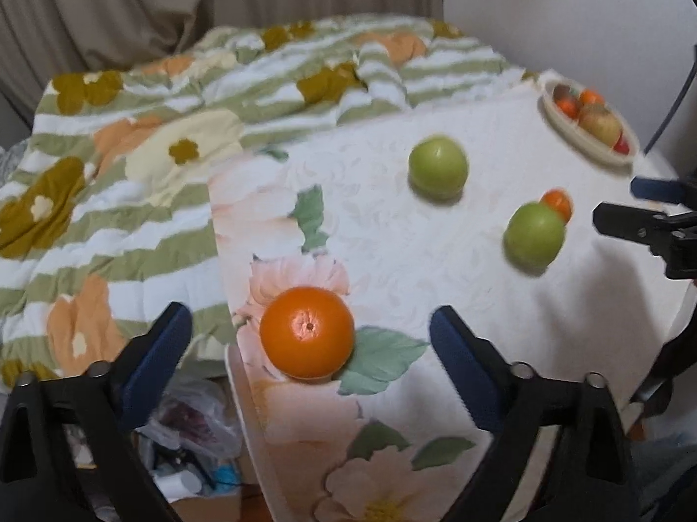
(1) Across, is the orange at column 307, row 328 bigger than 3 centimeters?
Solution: yep
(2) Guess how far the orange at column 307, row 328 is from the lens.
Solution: 16.1 centimeters
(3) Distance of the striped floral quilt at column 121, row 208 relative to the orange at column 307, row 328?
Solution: 55.9 centimeters
